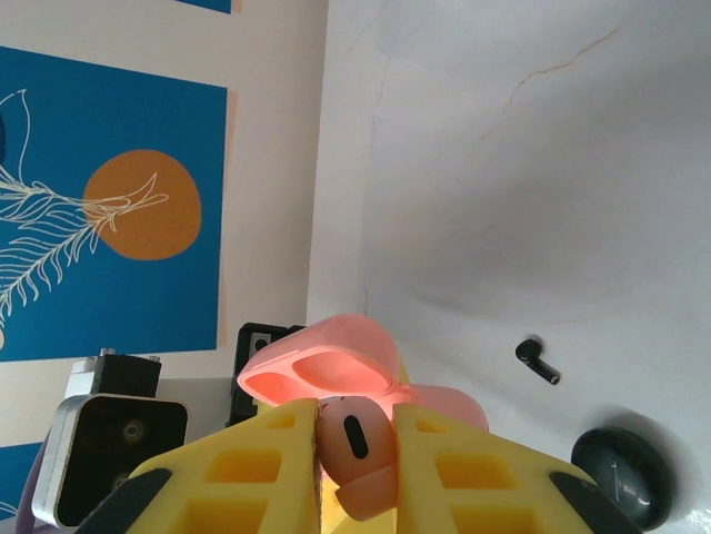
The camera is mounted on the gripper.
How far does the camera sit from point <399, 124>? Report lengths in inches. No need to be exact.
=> 18 in
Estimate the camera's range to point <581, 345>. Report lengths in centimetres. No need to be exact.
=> 26 cm
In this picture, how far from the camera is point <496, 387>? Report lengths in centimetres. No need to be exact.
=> 32 cm
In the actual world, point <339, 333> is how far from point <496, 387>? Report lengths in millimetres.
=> 259 mm
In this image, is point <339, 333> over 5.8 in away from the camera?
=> Nope
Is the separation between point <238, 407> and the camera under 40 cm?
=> Yep
